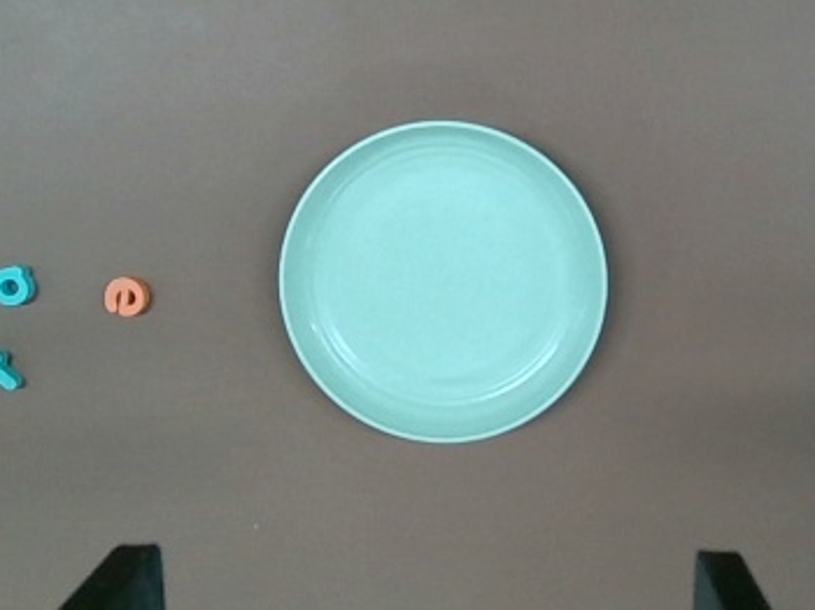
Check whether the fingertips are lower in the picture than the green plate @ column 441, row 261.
yes

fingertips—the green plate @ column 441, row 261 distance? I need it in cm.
40.4

